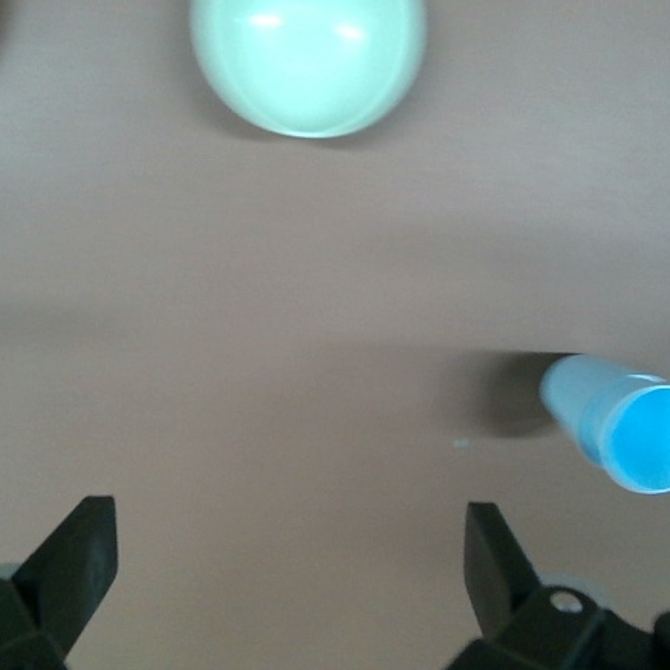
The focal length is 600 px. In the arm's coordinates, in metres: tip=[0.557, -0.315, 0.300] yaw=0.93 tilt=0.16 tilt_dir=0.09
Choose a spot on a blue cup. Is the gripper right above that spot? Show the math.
Blue cup: at (646, 429)
Going straight down, the gripper lands at: (272, 309)
Offset right in the picture: about 0.255 m
Offset up in the picture: about -0.076 m
Picture right, in the arm's axes = (cos(yaw), sin(yaw)) = (cos(0.93), sin(0.93)) = (0.598, 0.802)
Picture up, in the arm's axes = (-sin(yaw), cos(yaw)) = (-0.802, 0.598)
Move = offset right * picture right + offset up * picture up = 0.255 * (0.598, 0.802) + (-0.076) * (-0.802, 0.598) = (0.213, 0.159) m
New position = tip + move = (0.557, -0.315) + (0.213, 0.159) = (0.770, -0.156) m
Distance to move = sqrt(0.213^2 + 0.159^2) = 0.266 m
Lined up (within 0.02 m)? 0.266 >= 0.02, so no
